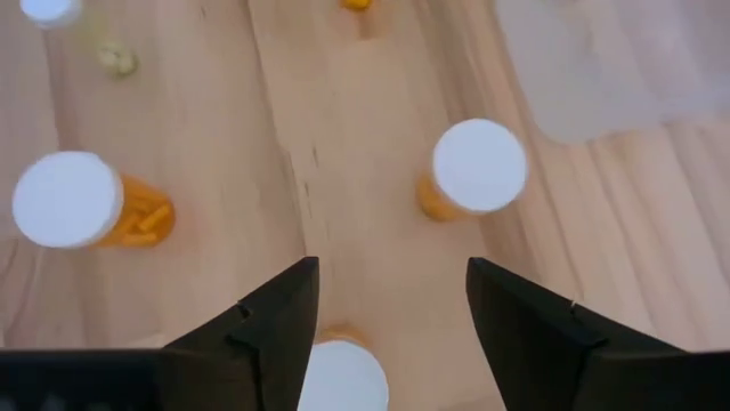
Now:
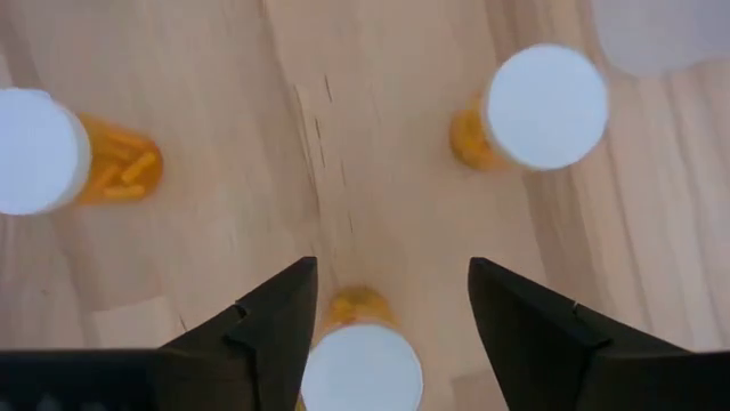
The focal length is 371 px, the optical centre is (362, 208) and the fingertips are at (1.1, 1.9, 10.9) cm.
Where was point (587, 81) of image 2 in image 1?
[508, 145]
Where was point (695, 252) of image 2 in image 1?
[635, 287]
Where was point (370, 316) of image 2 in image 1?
[352, 338]
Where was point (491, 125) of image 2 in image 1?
[437, 178]
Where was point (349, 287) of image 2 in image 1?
[335, 324]
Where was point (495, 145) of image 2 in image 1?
[441, 194]
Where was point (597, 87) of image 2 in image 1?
[516, 149]
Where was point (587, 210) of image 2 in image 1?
[541, 255]
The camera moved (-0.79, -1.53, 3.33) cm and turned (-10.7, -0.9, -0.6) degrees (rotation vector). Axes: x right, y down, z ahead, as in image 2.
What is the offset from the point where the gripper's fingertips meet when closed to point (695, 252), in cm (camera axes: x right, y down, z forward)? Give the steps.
In image 1: (635, 287)
Lens distortion: small
With the camera's turn undone = (635, 287) rotated by (10.7, 0.9, 0.6) degrees = (637, 220)
Disparity in x = 637 - 695 = -58 px
Pixels from centre = 637 - 362 = 275 px
Depth = (focal length * move right - pixels from centre * move ahead) / disparity = (371 * (-0.79) - 275 * 3.33) / (-58) = (-293.09 - 915.75) / (-58) = -1208.84 / (-58) = 20.8 cm
Right of the camera ≈ 18.9 cm
Down from the camera ≈ 2.6 cm
From the fingertips = (right, down, depth) - fingertips = (18.9, 2.6, 20.8) - (1.1, 1.9, 10.9) = (17.8, 0.7, 9.9) cm
Between the fingers? no
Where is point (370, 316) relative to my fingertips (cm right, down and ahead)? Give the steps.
In image 1: (352, 338)
Lens distortion: small
With the camera's turn undone = (352, 338) rotated by (10.7, 0.9, 0.6) degrees = (357, 264)
Disparity in y = 264 - 316 = -52 px
Pixels from centre = 264 - 208 = 56 px
Depth = (focal length * move down - pixels from centre * move ahead) / disparity = (371 * (-1.53) - 56 * 3.33) / (-52) = (-567.63 - 186.48) / (-52) = -754.11 / (-52) = 14.5 cm
Right of the camera = (x - centre x) * depth / focal length = (370 - 362) * 14.5 / 371 = 0.3 cm
Down from the camera = (y - centre y) * depth / focal length = (316 - 208) * 14.5 / 371 = 4.2 cm
From the fingertips = (right, down, depth) - fingertips = (0.3, 4.2, 14.5) - (1.1, 1.9, 10.9) = (-0.8, 2.3, 3.6) cm
Between the fingers? no
